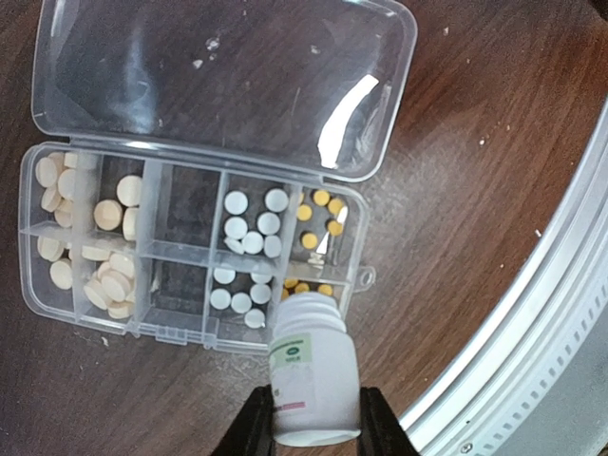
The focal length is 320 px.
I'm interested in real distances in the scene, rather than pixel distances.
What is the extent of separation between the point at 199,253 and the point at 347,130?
7.2cm

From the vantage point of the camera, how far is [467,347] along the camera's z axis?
157 millimetres

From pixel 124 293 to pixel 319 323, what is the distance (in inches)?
2.79

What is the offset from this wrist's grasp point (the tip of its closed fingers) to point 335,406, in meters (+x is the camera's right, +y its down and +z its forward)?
(0.005, -0.008, -0.015)

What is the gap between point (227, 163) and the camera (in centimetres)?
11.0

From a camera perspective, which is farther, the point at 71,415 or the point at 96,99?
the point at 71,415

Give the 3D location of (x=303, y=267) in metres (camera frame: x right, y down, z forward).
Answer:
(-0.003, 0.012, 0.124)

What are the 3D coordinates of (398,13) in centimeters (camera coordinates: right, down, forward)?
(3.7, -9.6, 11.1)

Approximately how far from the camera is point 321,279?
12.2 cm

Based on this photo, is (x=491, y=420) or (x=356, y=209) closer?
(x=356, y=209)

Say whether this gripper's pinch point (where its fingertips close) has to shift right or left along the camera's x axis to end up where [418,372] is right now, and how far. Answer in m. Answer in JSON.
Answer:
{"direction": "right", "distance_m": 0.055}

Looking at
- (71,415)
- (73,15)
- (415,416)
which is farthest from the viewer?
(415,416)

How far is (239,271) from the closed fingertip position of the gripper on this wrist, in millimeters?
54

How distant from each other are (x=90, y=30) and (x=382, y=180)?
13.5 cm

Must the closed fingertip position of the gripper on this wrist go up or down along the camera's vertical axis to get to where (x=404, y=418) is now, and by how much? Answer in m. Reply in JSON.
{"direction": "down", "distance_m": 0.052}

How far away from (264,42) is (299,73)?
0.061ft

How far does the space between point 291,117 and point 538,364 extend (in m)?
0.227

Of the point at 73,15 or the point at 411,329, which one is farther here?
the point at 411,329

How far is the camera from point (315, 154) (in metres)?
0.117

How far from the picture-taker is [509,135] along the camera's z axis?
13.4 centimetres

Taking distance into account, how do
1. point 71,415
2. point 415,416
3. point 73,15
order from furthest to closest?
point 415,416 > point 71,415 > point 73,15

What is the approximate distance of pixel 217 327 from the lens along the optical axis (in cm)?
12.4

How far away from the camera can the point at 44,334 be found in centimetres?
10.9

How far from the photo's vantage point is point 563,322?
0.573 feet

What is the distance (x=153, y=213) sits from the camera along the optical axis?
0.339 ft

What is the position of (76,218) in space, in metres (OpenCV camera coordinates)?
(-0.085, -0.007, 0.094)
